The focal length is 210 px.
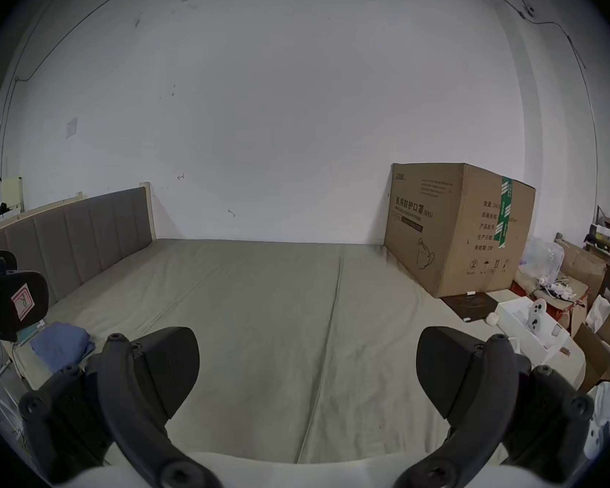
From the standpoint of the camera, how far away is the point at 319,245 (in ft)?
3.80

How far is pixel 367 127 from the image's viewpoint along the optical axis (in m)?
1.00

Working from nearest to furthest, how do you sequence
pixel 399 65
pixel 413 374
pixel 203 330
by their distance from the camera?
pixel 413 374 → pixel 203 330 → pixel 399 65

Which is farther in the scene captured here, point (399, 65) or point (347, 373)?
point (399, 65)

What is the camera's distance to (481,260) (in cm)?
61.0

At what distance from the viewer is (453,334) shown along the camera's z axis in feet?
0.22

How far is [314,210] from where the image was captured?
1.16 metres

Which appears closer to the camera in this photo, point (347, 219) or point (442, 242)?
point (442, 242)

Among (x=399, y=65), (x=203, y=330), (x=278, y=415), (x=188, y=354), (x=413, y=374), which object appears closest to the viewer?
(x=188, y=354)

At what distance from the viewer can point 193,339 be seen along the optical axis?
0.284ft

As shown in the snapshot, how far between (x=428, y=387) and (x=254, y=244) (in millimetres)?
1121

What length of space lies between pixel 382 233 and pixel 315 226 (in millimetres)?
418

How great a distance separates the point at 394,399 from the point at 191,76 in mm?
1659

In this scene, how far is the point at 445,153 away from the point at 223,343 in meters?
1.49

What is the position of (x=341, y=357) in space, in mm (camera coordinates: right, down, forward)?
(86, 268, 437)

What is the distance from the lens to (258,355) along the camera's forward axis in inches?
17.07

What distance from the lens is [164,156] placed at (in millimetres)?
1007

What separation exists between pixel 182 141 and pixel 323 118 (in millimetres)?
832

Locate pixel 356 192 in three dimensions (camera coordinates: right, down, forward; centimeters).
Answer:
(29.4, -29.0, 112.8)

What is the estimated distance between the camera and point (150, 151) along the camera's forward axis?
987mm

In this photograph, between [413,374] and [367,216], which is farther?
[367,216]

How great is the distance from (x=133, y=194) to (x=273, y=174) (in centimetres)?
85.1

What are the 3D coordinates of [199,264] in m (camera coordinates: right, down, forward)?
(-0.475, 0.097, 0.855)
